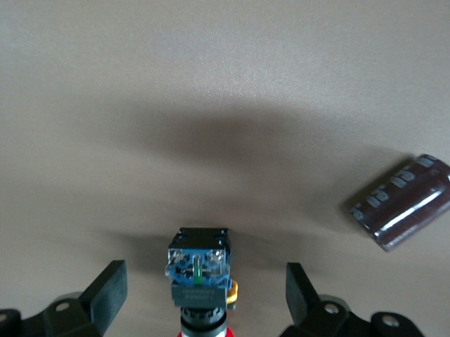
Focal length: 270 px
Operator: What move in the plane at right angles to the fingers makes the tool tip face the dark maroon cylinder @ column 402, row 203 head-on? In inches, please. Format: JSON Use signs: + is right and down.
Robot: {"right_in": 4.0, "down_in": -1.7}
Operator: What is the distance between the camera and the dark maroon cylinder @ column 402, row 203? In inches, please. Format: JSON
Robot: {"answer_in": 5.5}
